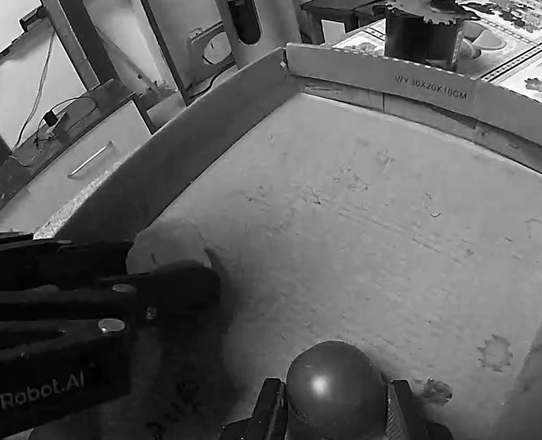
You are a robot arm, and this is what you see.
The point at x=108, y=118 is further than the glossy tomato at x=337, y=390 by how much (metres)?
1.419
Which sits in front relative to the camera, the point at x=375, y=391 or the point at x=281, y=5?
point at x=375, y=391
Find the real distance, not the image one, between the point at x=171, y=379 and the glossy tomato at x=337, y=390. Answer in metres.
0.076
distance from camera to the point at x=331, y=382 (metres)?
0.101
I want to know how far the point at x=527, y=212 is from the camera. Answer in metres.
0.155
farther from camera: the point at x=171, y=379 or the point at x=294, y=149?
point at x=294, y=149
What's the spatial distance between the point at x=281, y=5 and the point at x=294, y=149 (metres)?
1.788
